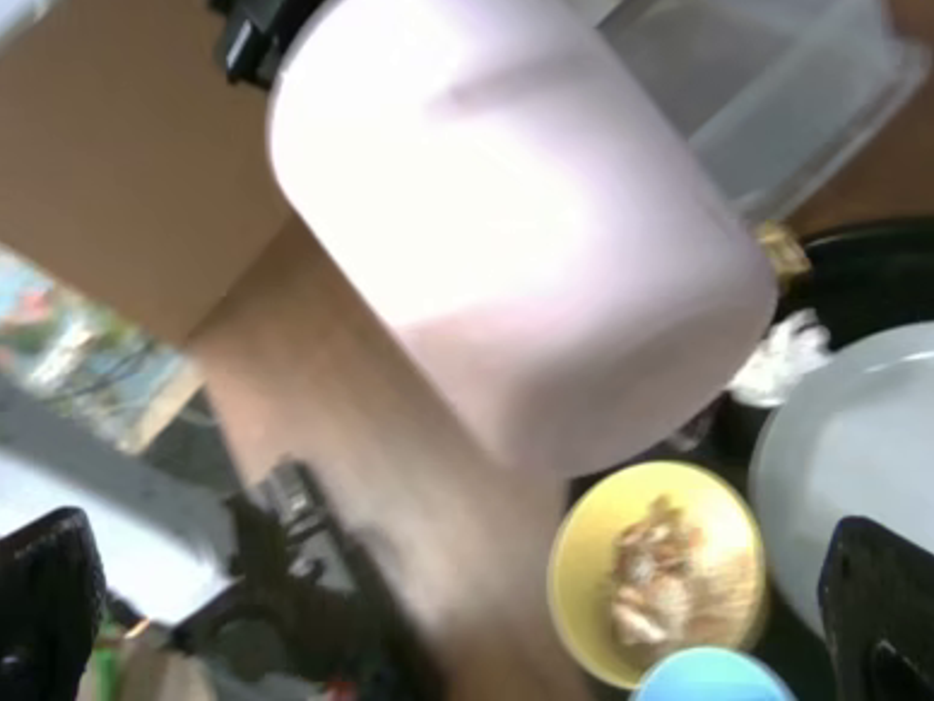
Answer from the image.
**Do I correct left or right to get aligned with the blue cup located at 701,666?**
right

**How far to go forward till I'm level with the blue cup located at 701,666? In cm, please.**
17.0 cm

